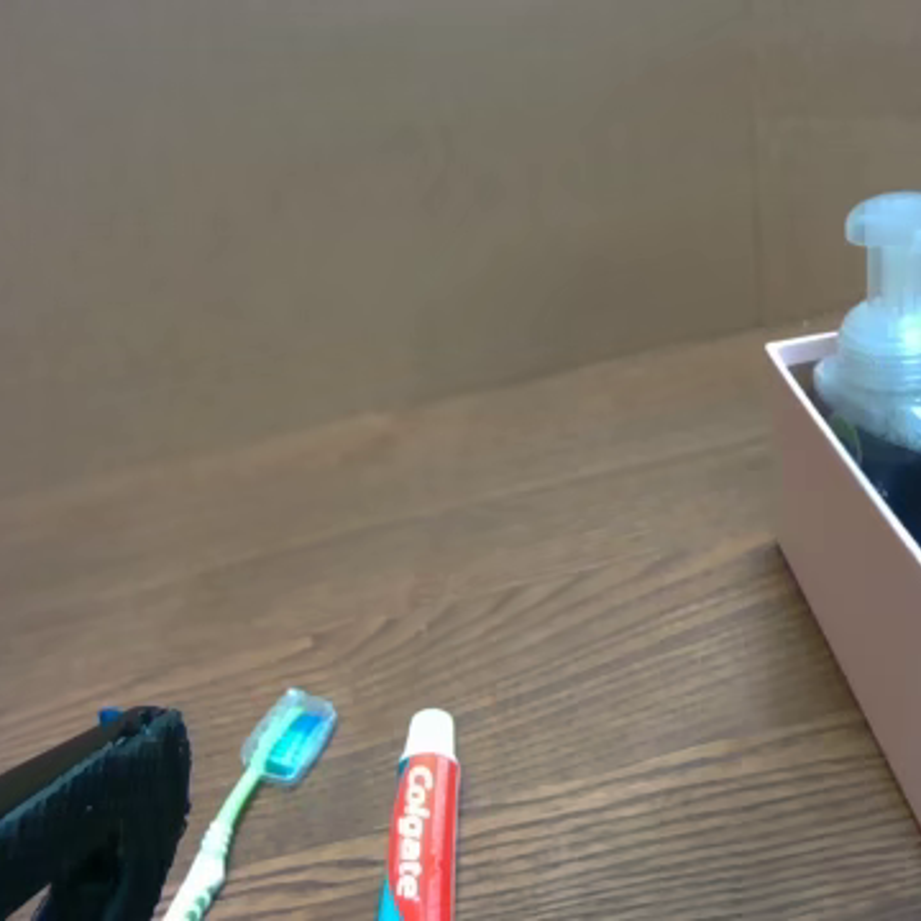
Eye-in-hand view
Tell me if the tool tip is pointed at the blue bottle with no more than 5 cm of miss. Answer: no
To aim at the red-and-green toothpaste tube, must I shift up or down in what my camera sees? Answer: For the jaws to point directly at the red-and-green toothpaste tube, the camera frame direction is down.
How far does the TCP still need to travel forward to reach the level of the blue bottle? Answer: Looking down the gripper's axis, the fingertips are behind the blue bottle by 18.7 cm.
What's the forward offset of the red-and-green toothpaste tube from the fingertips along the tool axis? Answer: The axial distance from the jaws to the red-and-green toothpaste tube is 10.5 cm.
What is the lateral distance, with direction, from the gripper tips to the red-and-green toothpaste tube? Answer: For the fingers to line up with the red-and-green toothpaste tube, the hand should shift 5.1 cm to the left.
